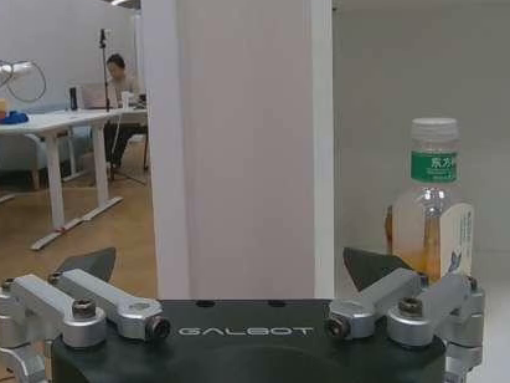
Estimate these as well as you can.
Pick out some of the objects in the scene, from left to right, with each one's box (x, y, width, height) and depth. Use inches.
1. laptop: [79, 83, 39, 26]; 184.2 in
2. clear plastic bottle: [386, 118, 88, 163]; 17.4 in

